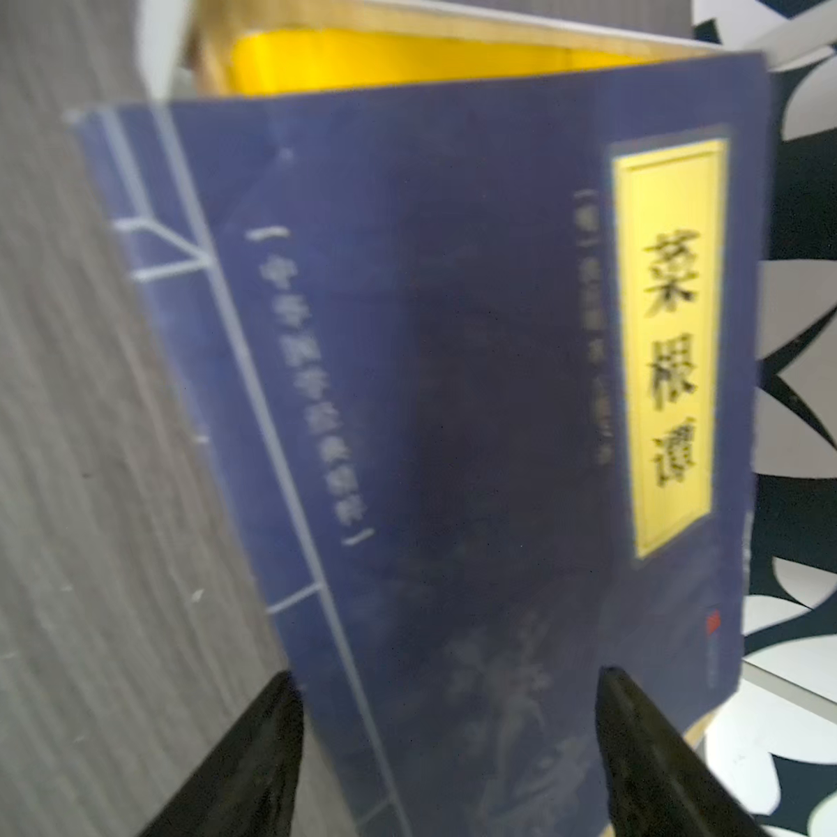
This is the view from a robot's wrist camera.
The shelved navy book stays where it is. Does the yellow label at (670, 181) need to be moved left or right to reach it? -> Left
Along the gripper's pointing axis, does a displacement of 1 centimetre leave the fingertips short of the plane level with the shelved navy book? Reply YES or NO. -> YES
